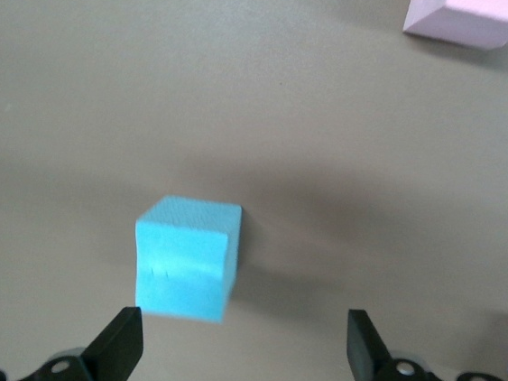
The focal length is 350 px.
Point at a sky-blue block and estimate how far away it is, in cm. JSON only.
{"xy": [188, 237], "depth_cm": 22.1}
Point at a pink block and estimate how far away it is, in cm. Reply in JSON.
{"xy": [484, 10], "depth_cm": 17.2}
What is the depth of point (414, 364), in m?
0.105
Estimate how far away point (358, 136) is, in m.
0.260
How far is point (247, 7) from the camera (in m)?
0.240
